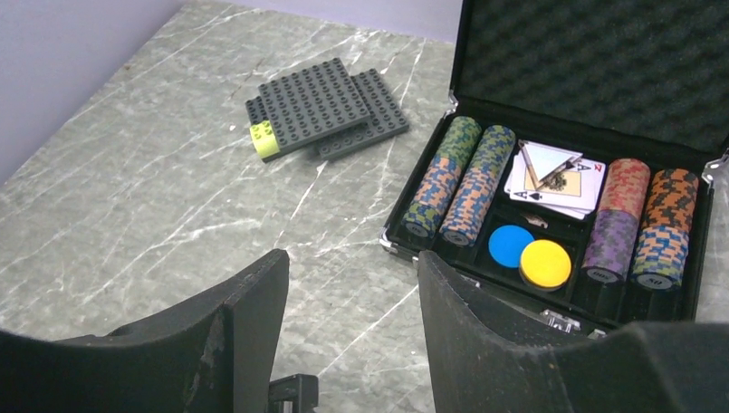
[request] In terms of distance to the camera, which is greater: the spot at (273, 16) or the spot at (197, 346)?
[reply] The spot at (273, 16)
[request] Under 20in from the camera, the yellow disc at (545, 264)? True or false?
[reply] True
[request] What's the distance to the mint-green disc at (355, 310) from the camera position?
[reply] I'd need a view that shows the mint-green disc, and this one doesn't.
[request] Find a small green brick. Give the pixel, then the depth in inches.
[reply] (265, 138), 21.7in
[request] Which is closer to the camera if you compare the spot at (52, 280) and the spot at (720, 28)?
[reply] The spot at (720, 28)
[request] Can you estimate how far the spot at (270, 168) is from the blue disc at (511, 245)?
[reply] Around 13.3in
